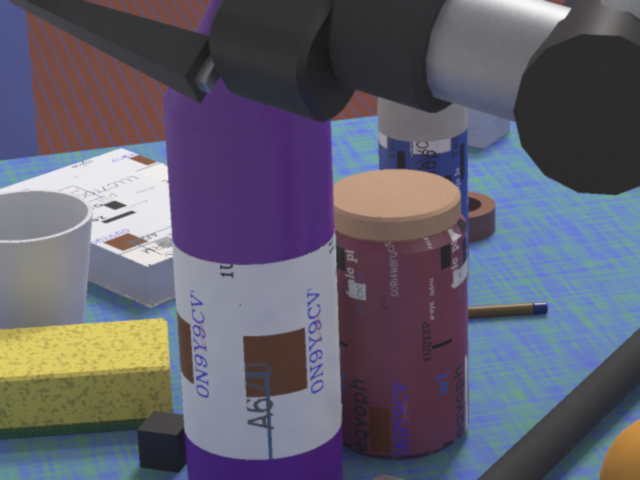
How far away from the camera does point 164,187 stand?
63.95 inches

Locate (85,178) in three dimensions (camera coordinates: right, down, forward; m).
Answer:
(-0.171, -0.045, 1.647)

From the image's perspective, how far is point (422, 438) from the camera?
128.9cm

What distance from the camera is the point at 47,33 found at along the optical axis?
4.791m

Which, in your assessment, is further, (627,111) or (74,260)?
(74,260)

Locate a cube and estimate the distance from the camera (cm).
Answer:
(162, 442), 128.9 cm

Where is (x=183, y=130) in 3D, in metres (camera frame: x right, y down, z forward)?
(-0.070, -0.056, 1.162)

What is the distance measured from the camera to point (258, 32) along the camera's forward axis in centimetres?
92.6

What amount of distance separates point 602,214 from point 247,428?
49.5 centimetres

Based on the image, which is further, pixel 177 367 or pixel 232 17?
pixel 177 367

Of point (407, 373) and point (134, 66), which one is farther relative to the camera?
point (407, 373)

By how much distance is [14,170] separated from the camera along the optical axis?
1753mm

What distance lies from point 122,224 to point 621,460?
512 millimetres

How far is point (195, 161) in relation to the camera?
116.4 centimetres

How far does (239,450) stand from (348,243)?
0.429ft

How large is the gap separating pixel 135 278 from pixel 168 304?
1.11 inches

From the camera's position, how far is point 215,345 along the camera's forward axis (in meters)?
1.201

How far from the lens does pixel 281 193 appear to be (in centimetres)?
116.5
